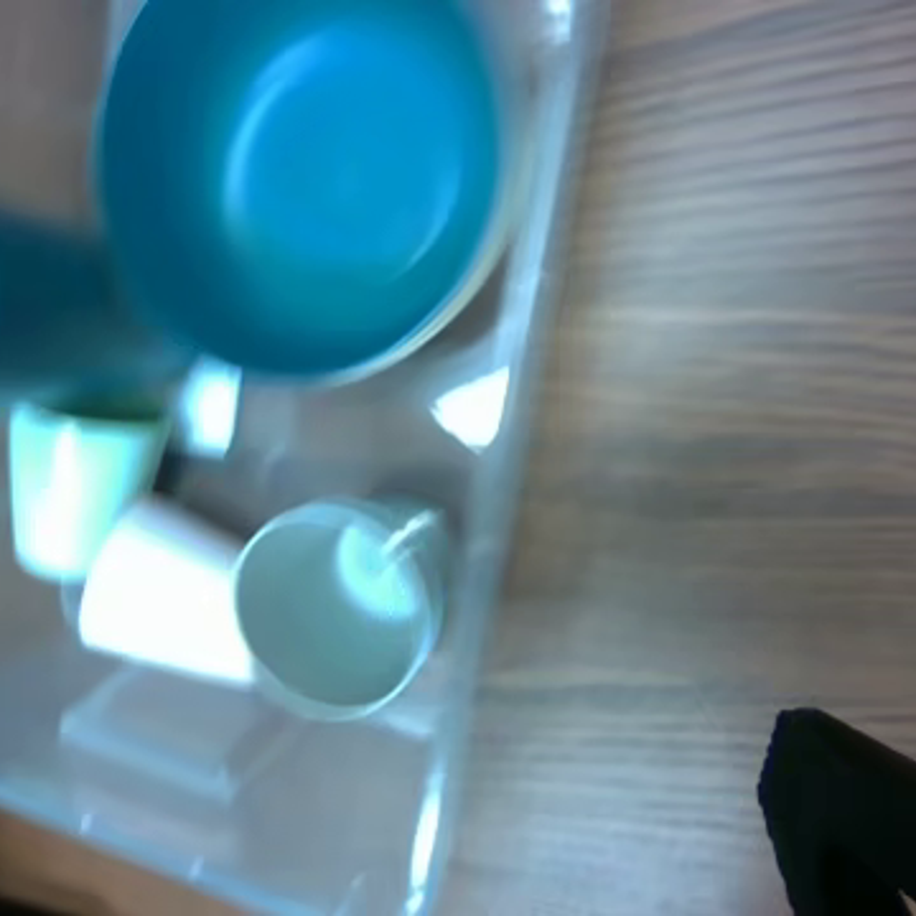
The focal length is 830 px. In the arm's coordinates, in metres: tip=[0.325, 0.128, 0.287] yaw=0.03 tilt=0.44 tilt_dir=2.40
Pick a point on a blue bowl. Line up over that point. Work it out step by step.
Blue bowl: pixel (301, 166)
Spot straight below the gripper: (574, 456)
Offset right in the picture ≈ -0.119 m
Offset up in the picture ≈ 0.128 m
Picture right, in the arm's axes = (cos(yaw), sin(yaw)) = (cos(0.03), sin(0.03)) = (1.000, 0.030)
Picture up, in the arm's axes = (-sin(yaw), cos(yaw)) = (-0.030, 1.000)
Move = offset right · picture right + offset up · picture up = -0.119 · (1.000, 0.030) + 0.128 · (-0.030, 1.000) = (-0.123, 0.124) m
Goal = tip + move = (0.325, 0.128) + (-0.123, 0.124) = (0.202, 0.252) m
Distance to move = √((-0.123)² + 0.124²) = 0.175 m
Lined up already (within 0.02 m)? 0.175 ≥ 0.02, so no
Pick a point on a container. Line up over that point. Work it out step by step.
Container: pixel (291, 812)
Spot straight below the gripper: (574, 456)
Offset right in the picture ≈ -0.142 m
Offset up in the picture ≈ -0.202 m
Picture right, in the arm's axes = (cos(yaw), sin(yaw)) = (cos(0.03), sin(0.03)) = (1.000, 0.030)
Picture up, in the arm's axes = (-sin(yaw), cos(yaw)) = (-0.030, 1.000)
Move = offset right · picture right + offset up · picture up = -0.142 · (1.000, 0.030) + (-0.202) · (-0.030, 1.000) = (-0.136, -0.206) m
Goal = tip + move = (0.325, 0.128) + (-0.136, -0.206) = (0.189, -0.078) m
Distance to move = √((-0.136)² + (-0.206)²) = 0.247 m
Lined up already (within 0.02 m)? 0.247 ≥ 0.02, so no
